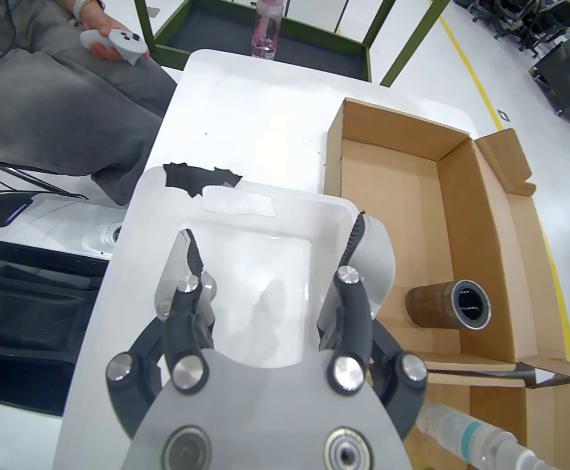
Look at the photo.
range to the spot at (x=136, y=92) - 43 cm.
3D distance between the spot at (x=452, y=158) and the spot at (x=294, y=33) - 72 cm.
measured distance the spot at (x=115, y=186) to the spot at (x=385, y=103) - 59 cm.
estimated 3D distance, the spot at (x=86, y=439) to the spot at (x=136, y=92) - 55 cm.
